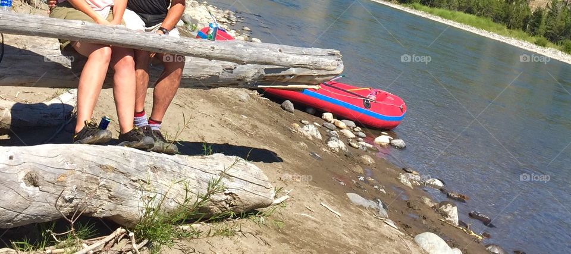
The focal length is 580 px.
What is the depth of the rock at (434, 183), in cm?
962.5
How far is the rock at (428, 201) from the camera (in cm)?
861.7
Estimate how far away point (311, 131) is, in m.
9.602
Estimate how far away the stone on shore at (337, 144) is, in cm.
939.1
